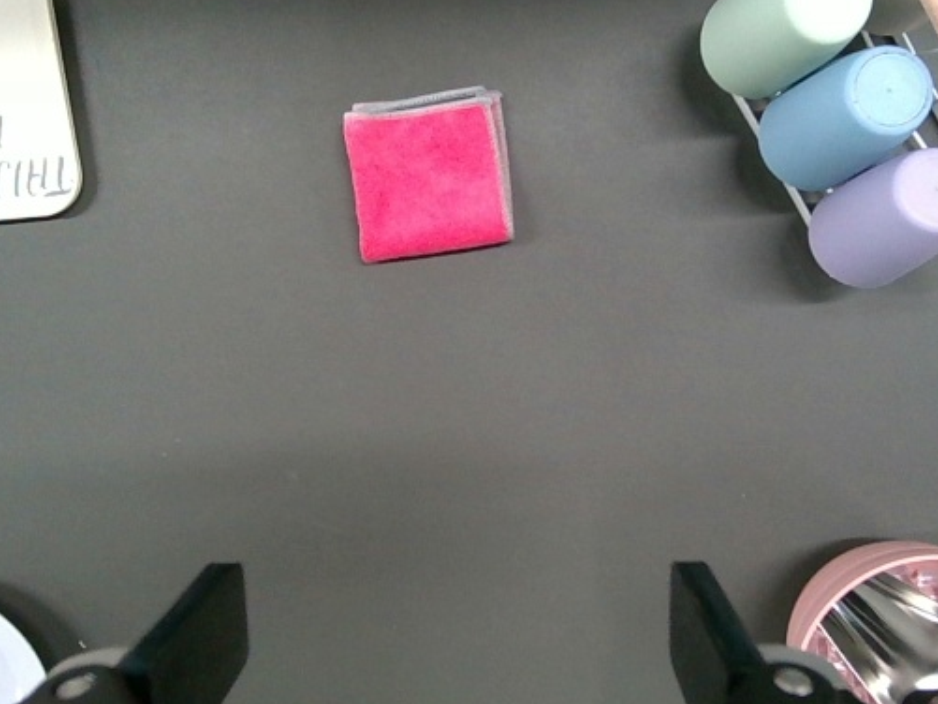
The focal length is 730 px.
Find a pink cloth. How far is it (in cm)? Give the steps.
Pixel: (431, 152)
Edges: (420, 99), (441, 251)
Span in the image = √((441 - 420)² + (251 - 99)²) = 153 px
True span ≈ 11.9 cm
Depth = focal length · true span / span in the image = 730 · 11.9 / 153 = 56.8 cm
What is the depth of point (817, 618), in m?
0.53
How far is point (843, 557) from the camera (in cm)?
57.8
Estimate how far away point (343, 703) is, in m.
0.65
